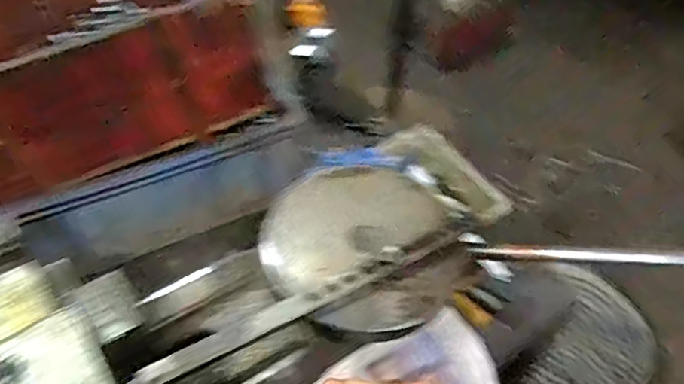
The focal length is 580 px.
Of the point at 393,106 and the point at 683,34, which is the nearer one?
the point at 683,34

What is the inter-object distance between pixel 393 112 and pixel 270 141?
48.94 inches

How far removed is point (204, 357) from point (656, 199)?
1657 mm

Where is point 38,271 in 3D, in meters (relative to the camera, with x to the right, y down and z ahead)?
(-0.262, 0.069, 0.504)

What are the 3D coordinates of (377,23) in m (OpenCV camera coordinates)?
(0.109, -0.515, 1.782)

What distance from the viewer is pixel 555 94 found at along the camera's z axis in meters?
1.76

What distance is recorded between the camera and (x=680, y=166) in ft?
5.54

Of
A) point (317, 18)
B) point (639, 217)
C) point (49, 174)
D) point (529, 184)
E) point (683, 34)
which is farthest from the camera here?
point (529, 184)

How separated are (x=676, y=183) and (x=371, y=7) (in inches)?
40.94

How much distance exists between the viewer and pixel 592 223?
1834mm

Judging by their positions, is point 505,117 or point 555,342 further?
point 505,117

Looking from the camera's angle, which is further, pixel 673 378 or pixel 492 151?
pixel 492 151

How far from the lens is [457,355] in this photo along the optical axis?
60.9cm

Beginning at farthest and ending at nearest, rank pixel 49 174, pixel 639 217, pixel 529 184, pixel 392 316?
pixel 529 184 → pixel 639 217 → pixel 49 174 → pixel 392 316

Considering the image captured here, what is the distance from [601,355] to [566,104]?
0.75 metres

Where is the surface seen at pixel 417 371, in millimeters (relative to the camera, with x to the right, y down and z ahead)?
(78, 186, 602)

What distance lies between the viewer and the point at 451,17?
1.75 m

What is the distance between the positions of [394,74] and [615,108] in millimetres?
658

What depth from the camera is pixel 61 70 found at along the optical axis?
576 mm

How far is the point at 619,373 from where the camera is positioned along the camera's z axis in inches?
54.95

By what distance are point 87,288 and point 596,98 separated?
1.57m

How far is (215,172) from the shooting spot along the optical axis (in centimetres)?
69.9

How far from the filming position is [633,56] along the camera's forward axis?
1.52 metres
